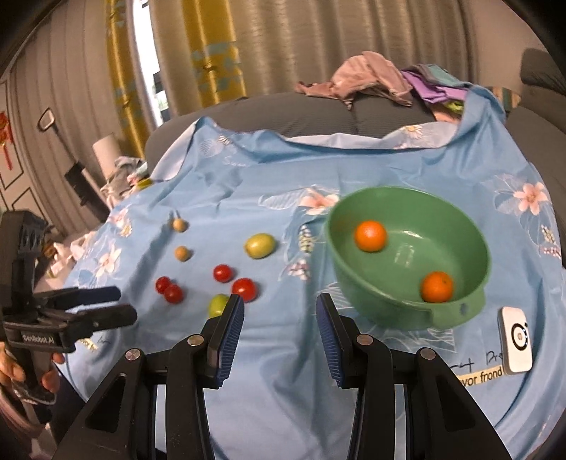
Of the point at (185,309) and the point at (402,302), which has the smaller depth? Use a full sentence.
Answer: Between the point at (185,309) and the point at (402,302), the lens is nearest to the point at (402,302).
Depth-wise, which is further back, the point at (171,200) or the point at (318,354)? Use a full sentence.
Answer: Between the point at (171,200) and the point at (318,354), the more distant from the lens is the point at (171,200).
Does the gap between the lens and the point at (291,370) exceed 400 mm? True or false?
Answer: False
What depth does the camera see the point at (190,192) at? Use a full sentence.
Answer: The z-distance from the camera to the point at (190,192) is 547 mm.
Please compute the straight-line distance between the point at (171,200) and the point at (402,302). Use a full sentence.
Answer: A straight line from the point at (171,200) to the point at (402,302) would be 567 mm long.
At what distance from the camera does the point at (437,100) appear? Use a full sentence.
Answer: The depth of the point at (437,100) is 437 mm.
